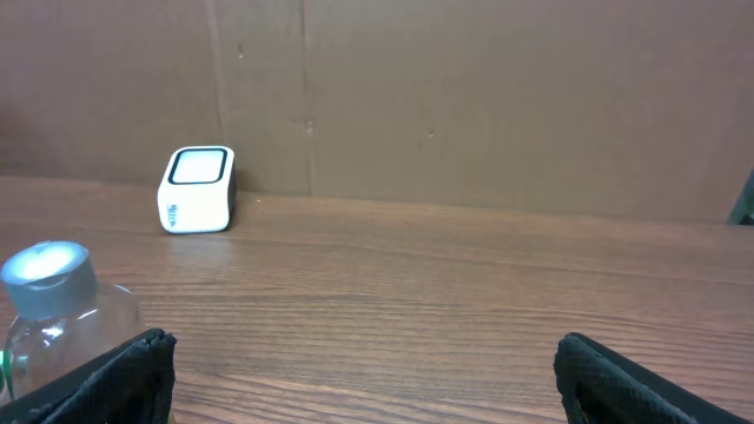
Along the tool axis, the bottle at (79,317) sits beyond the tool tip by 0.069 metres.
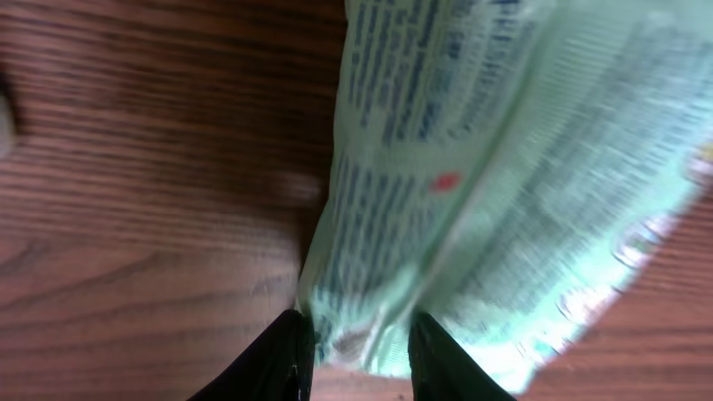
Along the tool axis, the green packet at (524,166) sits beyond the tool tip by 0.011 metres.
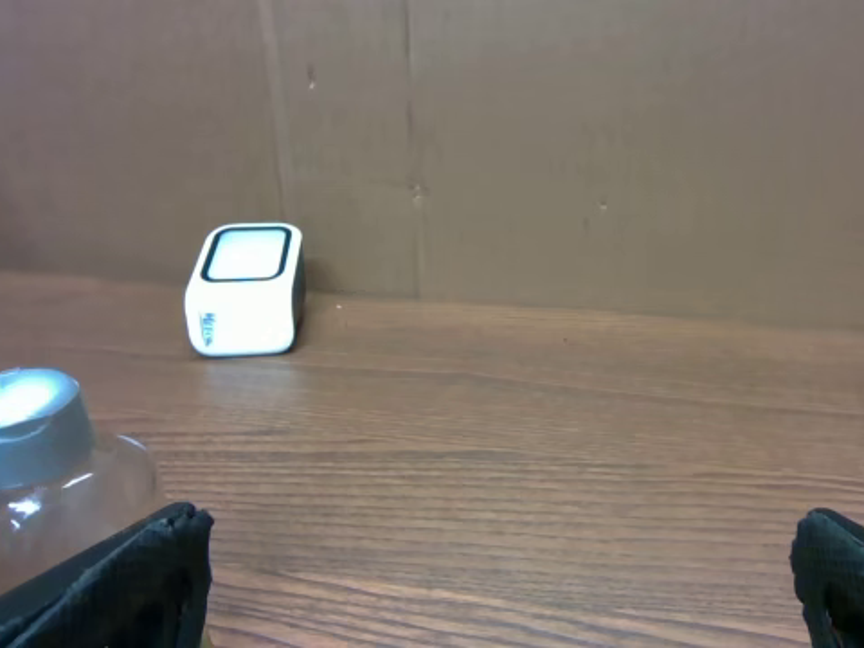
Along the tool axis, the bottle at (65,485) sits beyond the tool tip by 0.069 metres.
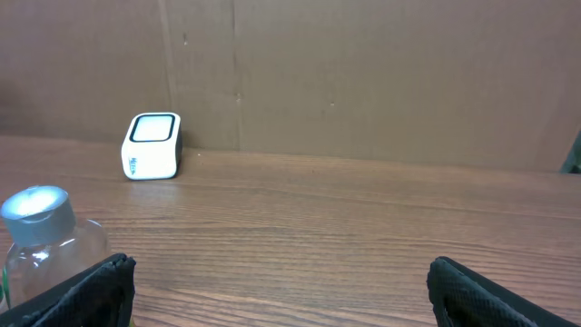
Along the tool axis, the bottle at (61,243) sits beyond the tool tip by 0.069 metres.
